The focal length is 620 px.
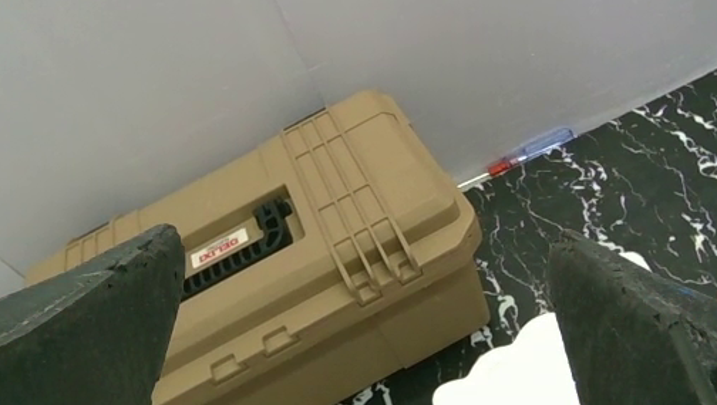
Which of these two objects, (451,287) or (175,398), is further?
(451,287)

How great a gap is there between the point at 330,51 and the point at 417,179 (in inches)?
8.56

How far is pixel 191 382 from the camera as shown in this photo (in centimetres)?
51.9

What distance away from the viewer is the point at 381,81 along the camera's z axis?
0.711 metres

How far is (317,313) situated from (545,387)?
22.9 cm

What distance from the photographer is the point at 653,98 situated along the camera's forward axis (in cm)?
79.0

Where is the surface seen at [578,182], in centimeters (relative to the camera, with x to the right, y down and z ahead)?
(26.9, -2.5, 74.3)

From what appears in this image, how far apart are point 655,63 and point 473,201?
0.973ft

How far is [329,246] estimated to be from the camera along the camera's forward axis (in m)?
0.519

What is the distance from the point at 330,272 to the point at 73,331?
16.47 inches

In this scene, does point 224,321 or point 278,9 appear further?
point 278,9

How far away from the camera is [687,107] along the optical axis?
0.755 metres

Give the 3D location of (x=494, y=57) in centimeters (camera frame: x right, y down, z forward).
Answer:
(16.3, -17.4, 72.3)

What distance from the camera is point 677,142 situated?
0.726 meters

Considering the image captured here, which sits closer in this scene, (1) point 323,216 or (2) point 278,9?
(1) point 323,216

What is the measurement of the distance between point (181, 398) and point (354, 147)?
26.9 centimetres

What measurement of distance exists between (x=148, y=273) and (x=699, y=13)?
812 millimetres

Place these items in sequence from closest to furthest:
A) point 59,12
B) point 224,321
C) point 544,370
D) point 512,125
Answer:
point 544,370
point 224,321
point 59,12
point 512,125

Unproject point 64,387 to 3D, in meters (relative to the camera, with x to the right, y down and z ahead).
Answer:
(-0.044, 0.028, 0.095)

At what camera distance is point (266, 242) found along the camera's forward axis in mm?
551

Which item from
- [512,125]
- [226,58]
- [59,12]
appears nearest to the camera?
[59,12]

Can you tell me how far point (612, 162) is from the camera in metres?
0.743

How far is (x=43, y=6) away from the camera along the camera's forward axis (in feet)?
1.868
